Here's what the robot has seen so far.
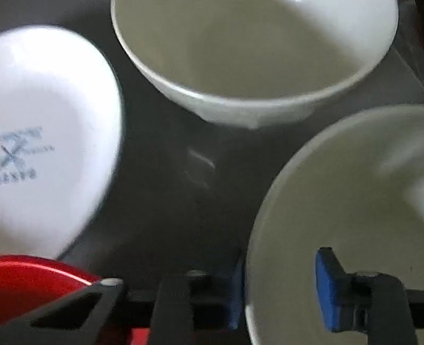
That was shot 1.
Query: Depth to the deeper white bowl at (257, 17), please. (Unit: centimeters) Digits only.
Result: 26.4
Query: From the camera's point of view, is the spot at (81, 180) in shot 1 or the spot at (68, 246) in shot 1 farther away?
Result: spot at (81, 180) in shot 1
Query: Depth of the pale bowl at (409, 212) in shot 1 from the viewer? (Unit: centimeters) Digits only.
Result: 18.9
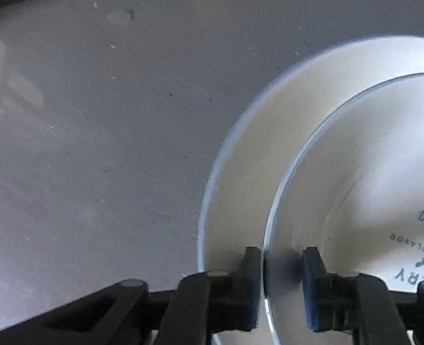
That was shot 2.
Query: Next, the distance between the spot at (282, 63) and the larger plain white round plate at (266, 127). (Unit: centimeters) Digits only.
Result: 7.7
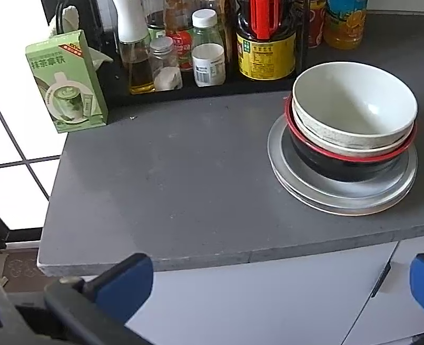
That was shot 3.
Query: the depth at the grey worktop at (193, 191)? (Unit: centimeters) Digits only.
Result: 53.5
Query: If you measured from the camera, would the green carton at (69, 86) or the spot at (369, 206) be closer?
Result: spot at (369, 206)
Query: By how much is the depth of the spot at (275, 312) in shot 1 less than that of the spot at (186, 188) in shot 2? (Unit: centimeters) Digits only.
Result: 6.9
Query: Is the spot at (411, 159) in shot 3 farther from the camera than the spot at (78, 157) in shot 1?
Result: Yes.
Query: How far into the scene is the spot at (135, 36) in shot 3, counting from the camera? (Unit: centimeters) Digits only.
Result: 59.4
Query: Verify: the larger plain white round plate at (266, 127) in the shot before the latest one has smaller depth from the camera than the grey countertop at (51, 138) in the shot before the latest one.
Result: Yes.
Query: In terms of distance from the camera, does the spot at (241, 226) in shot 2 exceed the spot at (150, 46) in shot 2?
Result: No.
